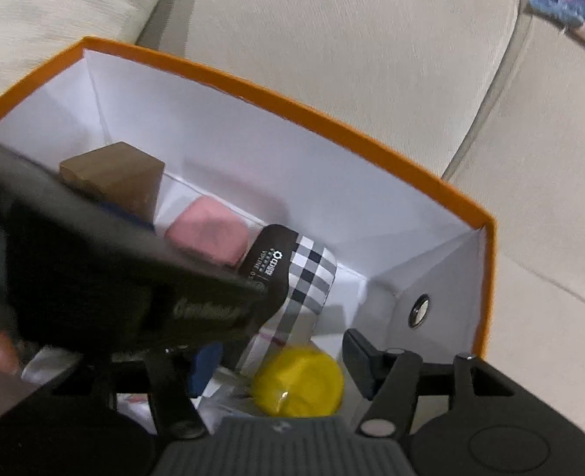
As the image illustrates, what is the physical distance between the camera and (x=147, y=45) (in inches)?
11.41

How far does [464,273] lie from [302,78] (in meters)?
0.231

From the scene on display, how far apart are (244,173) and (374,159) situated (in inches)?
3.46

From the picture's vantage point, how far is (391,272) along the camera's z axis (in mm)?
219

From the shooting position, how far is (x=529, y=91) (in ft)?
0.753

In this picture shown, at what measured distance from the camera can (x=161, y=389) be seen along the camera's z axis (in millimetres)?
67

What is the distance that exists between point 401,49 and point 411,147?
10.0 cm

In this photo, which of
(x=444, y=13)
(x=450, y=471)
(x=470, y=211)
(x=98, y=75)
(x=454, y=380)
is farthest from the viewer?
(x=444, y=13)

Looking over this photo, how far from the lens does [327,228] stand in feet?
0.699

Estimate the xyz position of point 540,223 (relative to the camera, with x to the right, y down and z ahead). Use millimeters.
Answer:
(283, -23, 292)

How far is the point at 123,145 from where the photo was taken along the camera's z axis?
0.184 m

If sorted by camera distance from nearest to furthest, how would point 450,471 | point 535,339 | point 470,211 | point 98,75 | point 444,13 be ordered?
point 450,471
point 470,211
point 98,75
point 444,13
point 535,339

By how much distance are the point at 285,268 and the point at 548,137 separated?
11.62 inches

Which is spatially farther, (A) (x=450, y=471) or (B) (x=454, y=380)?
(B) (x=454, y=380)

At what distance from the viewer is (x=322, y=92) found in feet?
0.950

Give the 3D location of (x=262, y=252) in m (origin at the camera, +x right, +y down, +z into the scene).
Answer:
(-0.019, 0.009, 0.208)

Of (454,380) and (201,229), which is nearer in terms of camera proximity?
(454,380)

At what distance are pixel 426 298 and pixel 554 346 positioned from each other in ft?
0.762

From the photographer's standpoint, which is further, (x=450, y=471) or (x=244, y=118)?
(x=244, y=118)

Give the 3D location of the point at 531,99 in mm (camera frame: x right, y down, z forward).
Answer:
(231, -140, 233)

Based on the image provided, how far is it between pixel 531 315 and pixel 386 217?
0.239 m

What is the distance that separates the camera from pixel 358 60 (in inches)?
10.37

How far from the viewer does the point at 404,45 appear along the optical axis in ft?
0.806
